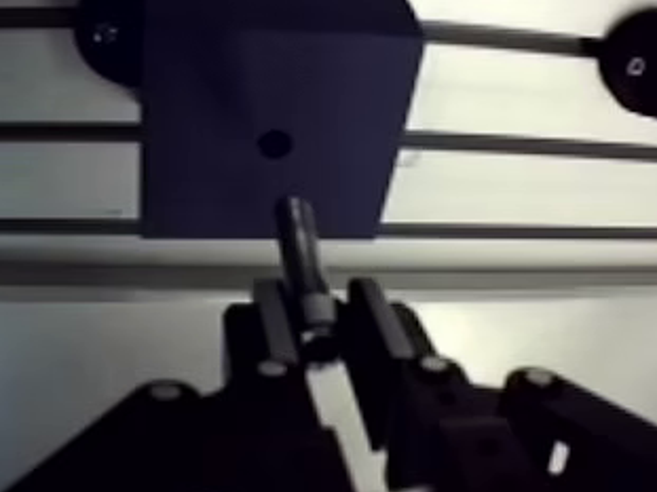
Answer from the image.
The z-distance from the camera to the dark blue block at pixel (265, 83) is 210 mm.
The z-distance from the camera to the spot at (444, 300) is 382 mm.
The z-distance from the camera to the spot at (307, 214) is 202 mm.
The z-distance from the camera to the spot at (214, 246) is 351 mm.
The z-distance from the camera to the spot at (267, 104) is 215 mm.
